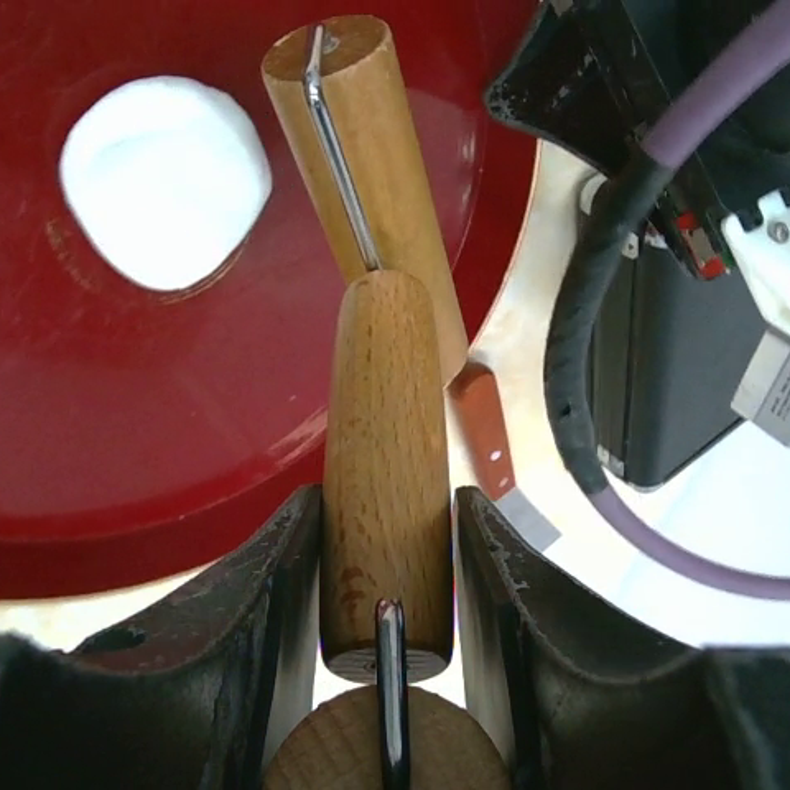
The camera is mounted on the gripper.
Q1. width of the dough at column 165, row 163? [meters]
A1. About 0.063 meters.

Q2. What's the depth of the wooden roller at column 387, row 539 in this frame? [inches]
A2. The camera is 4.9 inches from the wooden roller at column 387, row 539.

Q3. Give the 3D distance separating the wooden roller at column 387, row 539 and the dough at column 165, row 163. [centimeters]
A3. Straight line: 15.4 centimeters.

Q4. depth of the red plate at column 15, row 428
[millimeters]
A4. I'd say 252 millimeters.

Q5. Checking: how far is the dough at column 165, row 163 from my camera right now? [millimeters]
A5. 219 millimeters.

